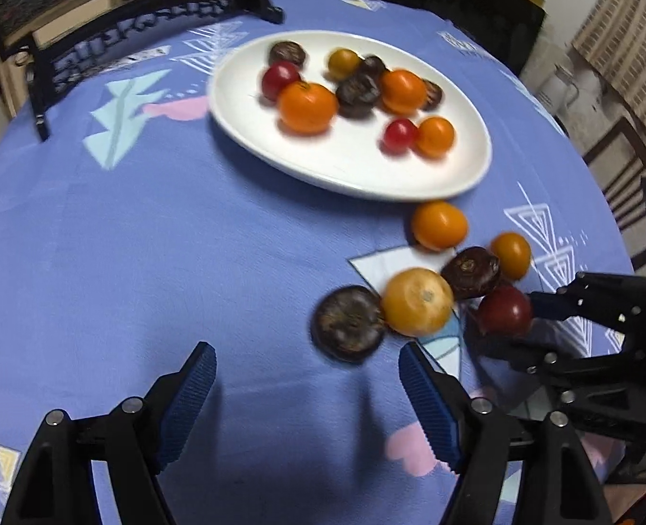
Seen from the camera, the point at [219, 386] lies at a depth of 5.7 inches.
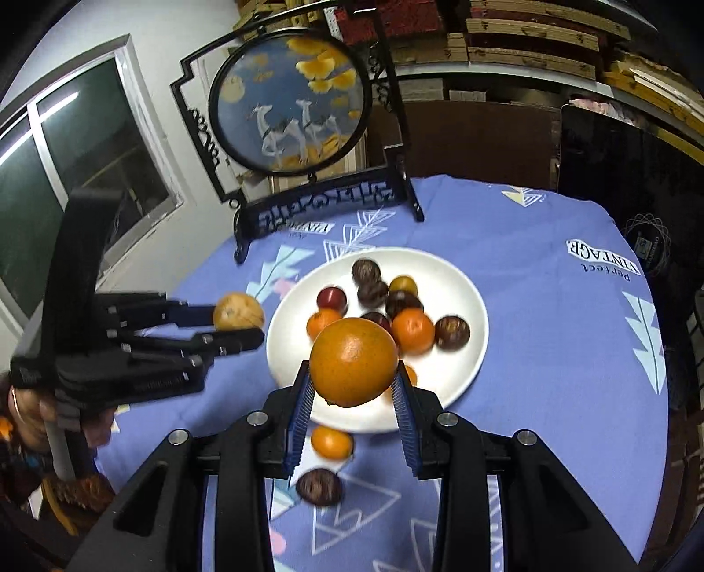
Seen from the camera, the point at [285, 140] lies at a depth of 17.1 inches.
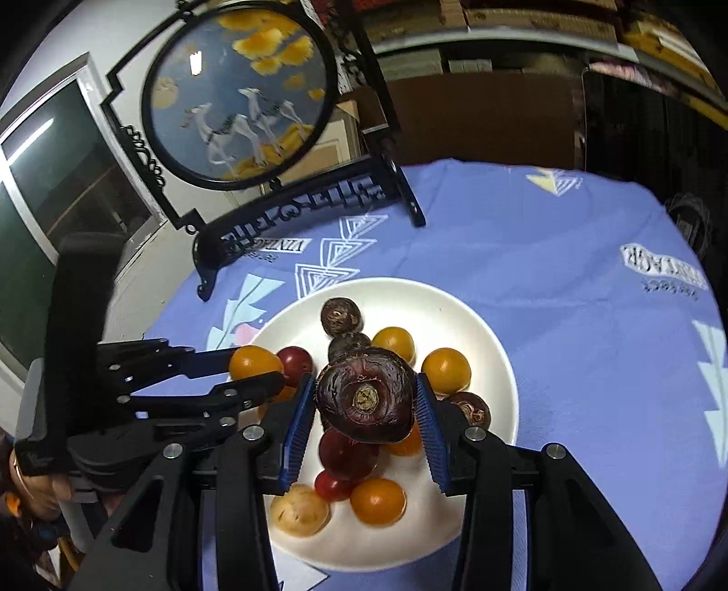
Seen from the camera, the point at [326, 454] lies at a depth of 6.2 inches.
